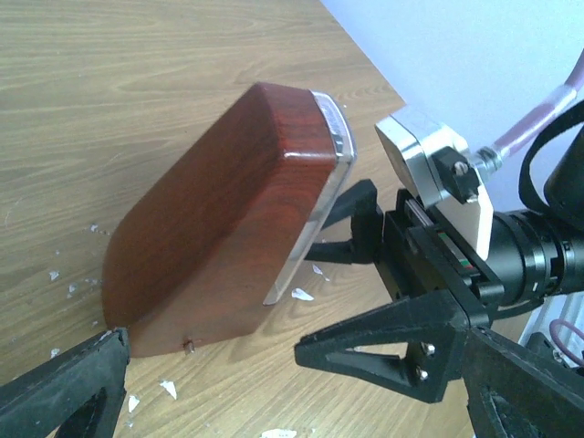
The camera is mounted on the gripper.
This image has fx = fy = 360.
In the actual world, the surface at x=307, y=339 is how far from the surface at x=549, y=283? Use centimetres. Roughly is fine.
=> The distance is about 15 cm.
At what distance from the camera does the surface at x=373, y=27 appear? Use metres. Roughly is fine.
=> Close to 0.66 m.
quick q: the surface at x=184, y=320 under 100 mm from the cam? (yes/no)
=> No
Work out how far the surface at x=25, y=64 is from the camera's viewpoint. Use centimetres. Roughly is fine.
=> Close to 31 cm.
